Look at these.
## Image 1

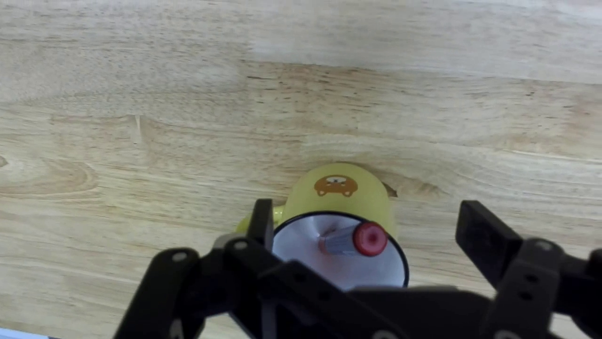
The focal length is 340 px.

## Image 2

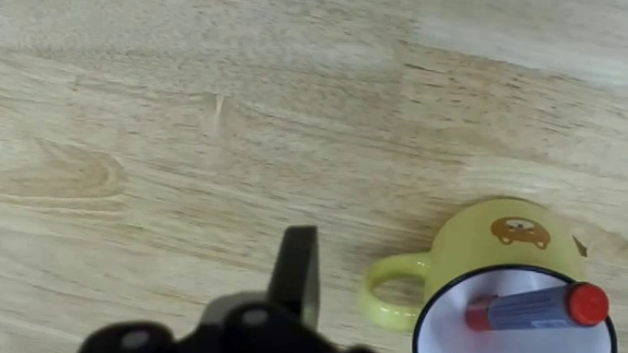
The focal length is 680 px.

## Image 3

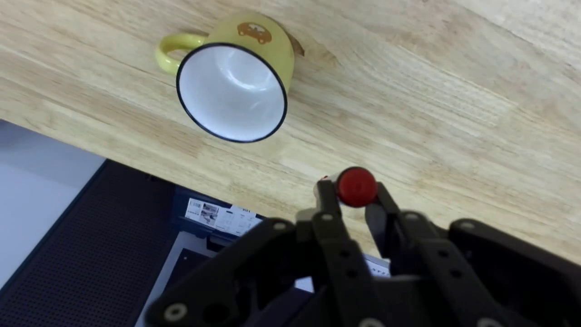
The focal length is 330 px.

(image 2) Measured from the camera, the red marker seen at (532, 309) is 0.30 meters away.
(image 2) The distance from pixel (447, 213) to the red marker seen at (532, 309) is 0.10 meters.
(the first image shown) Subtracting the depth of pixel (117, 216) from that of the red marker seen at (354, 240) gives -0.17 meters.
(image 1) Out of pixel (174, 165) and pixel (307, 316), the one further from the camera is pixel (174, 165).
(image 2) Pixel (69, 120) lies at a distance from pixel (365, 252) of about 0.19 meters.
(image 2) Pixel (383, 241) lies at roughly 0.41 meters from the camera.
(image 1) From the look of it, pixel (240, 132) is 0.29 meters from the camera.
